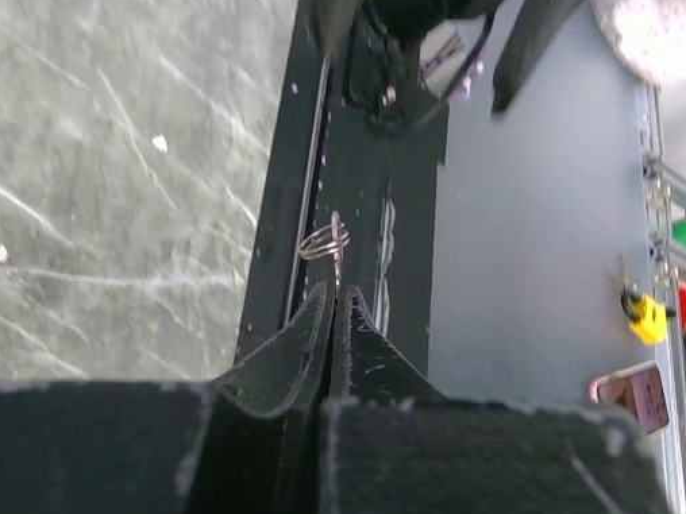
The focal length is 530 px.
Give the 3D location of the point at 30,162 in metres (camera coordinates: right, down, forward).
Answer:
(-0.167, -0.051, 0.284)

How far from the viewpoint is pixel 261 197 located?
1.184 ft

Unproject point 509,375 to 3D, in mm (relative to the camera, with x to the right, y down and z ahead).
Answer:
(149, 106, 472)

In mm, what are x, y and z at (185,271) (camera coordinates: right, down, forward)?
(-95, 9, 323)

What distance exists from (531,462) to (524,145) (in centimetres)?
56.5

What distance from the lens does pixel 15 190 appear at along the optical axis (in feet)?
0.911

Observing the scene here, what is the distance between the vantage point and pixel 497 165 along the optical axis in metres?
0.515

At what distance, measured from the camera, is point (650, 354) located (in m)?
0.626

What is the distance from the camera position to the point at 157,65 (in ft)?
1.092

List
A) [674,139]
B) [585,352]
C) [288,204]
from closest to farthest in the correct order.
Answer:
[288,204] → [585,352] → [674,139]

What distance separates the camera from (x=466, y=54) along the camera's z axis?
19.72 inches

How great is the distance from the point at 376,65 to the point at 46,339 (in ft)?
1.022

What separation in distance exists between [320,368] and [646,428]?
0.612 metres

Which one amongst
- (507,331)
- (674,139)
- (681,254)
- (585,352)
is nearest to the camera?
(507,331)

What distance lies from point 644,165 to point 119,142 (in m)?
0.685

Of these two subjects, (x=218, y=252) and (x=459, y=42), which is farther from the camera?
(x=459, y=42)

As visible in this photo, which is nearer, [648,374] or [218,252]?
[218,252]

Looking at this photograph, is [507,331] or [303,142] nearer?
[303,142]

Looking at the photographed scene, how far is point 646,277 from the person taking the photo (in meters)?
0.656

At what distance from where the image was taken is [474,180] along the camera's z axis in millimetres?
491

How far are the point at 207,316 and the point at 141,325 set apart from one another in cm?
3.9

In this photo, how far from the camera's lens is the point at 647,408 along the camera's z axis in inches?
22.89

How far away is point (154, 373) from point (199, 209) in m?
0.101
